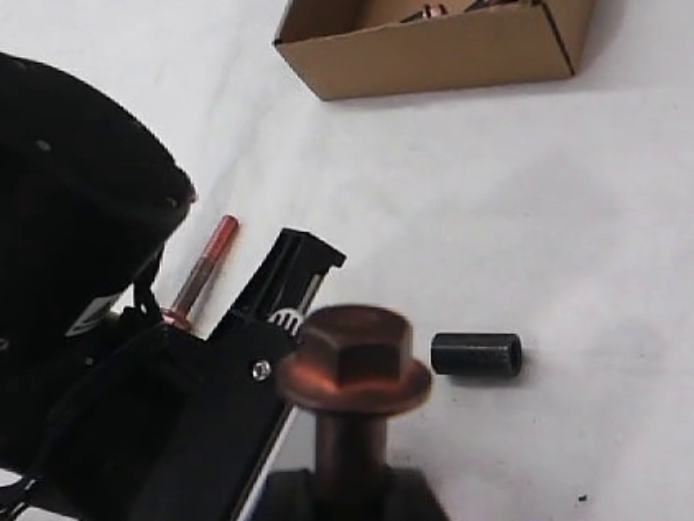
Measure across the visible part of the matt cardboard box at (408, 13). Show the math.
Actual size ≈ 15.0 cm
Edges: (285, 13), (591, 13)
Apparent size = 591 - 285 = 306 px
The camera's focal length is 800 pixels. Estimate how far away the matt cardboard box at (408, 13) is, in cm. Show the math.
Depth = focal length * actual size / apparent size = 800 * 15.0 / 306 = 39.2 cm
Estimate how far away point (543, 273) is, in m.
0.334
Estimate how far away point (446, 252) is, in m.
0.361
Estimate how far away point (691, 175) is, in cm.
32.1
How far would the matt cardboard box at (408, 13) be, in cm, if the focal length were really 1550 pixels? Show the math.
Depth = focal length * actual size / apparent size = 1550 * 15.0 / 306 = 76.0 cm
